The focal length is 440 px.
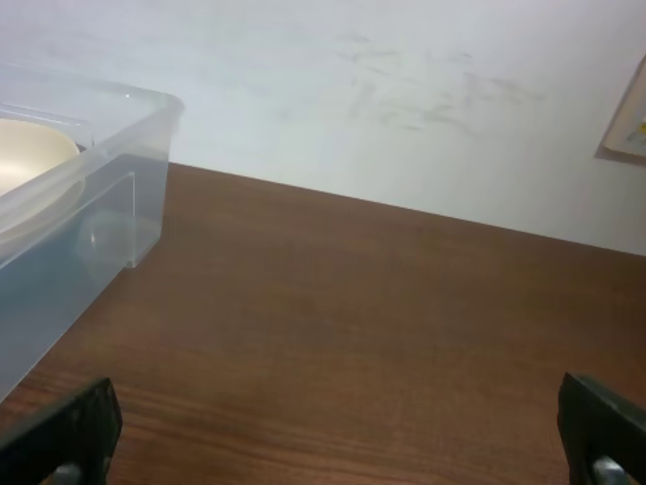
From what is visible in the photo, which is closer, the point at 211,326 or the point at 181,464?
the point at 181,464

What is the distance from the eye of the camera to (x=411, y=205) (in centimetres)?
63.3

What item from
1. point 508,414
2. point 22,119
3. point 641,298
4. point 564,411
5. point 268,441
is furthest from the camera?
point 641,298

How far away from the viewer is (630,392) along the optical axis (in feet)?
1.205

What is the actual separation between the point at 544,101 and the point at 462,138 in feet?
0.362

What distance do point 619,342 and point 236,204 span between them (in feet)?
1.464

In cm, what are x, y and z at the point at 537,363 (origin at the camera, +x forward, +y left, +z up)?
(38.1, -18.9, -10.6)

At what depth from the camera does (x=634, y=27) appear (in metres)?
0.508

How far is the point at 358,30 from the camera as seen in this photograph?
534 mm

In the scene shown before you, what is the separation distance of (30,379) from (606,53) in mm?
668

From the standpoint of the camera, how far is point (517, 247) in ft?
1.913

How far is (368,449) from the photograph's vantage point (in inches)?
10.93

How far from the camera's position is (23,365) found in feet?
0.905

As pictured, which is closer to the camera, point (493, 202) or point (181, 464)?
point (181, 464)

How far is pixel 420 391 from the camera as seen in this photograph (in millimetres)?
328

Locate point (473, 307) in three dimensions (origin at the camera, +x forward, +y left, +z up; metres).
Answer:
(0.439, -0.152, -0.066)

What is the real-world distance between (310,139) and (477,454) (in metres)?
0.438
